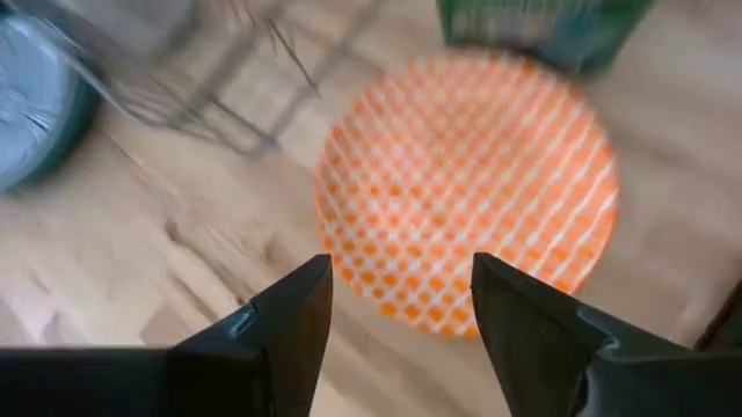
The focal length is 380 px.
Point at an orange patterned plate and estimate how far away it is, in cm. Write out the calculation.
Position in the image: (465, 168)
Endpoints: (328, 250), (603, 128)
Size in the image = √((603 - 328)² + (250 - 128)²) = 301 px
Real size ≈ 21.7 cm
Depth = focal length × real size / size in the image = 380 × 21.7 / 301 = 27.4 cm
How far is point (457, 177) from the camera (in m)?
0.28
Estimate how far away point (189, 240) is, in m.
0.36
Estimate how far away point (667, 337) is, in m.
0.25
